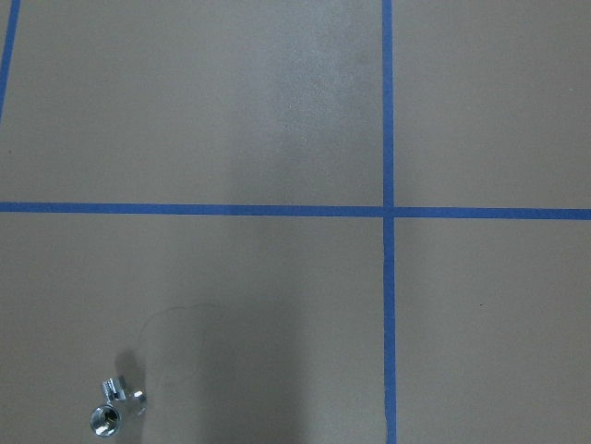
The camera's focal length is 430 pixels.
What depth does the camera see the point at (48, 316) at, in metres? Round it.
Answer:
0.40 metres.
Work out how far the point at (357, 254) is from the camera's viewpoint. I need it in metres. Round it.
Answer:
0.40 metres.
need distance the point at (12, 181) to the point at (48, 316)
I need it in metres. Round it.
Answer:
0.14 metres.
Next, the distance between the point at (267, 275) and the point at (410, 236). I need it in metres. Round it.
Answer:
0.14 metres.
Say the depth of the point at (12, 181). I need it in metres. Round it.
Answer:
0.43 metres.
